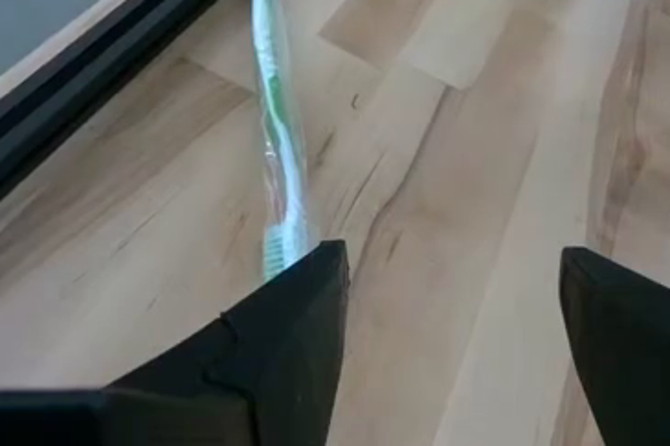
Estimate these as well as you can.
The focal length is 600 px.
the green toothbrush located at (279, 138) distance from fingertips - 16 cm
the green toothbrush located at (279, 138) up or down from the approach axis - down
